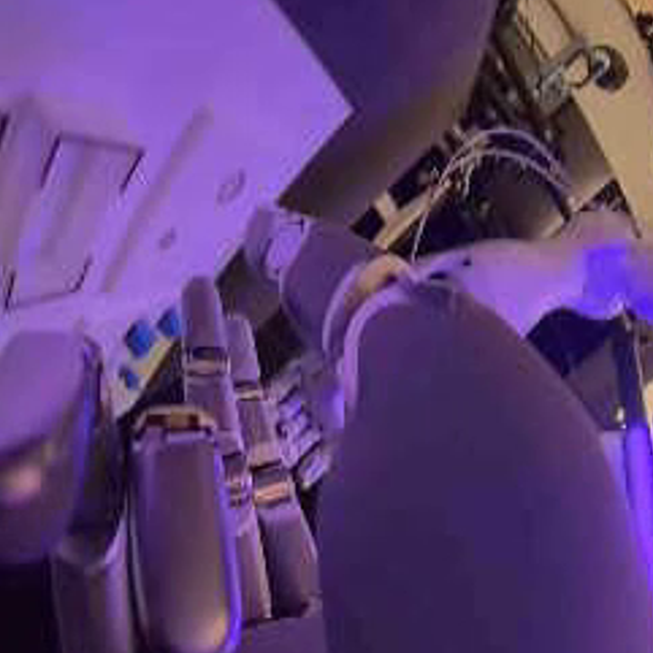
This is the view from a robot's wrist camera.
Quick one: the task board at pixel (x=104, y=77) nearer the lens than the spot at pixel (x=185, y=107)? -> yes
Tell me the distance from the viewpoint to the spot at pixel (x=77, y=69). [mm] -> 97 millimeters
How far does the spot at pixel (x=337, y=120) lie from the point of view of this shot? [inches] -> 11.9 inches
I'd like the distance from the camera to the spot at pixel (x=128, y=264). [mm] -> 208 millimeters
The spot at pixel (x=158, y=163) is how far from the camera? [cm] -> 16.9 centimeters
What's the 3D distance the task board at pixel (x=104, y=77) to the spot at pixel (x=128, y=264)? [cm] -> 11.5 centimeters
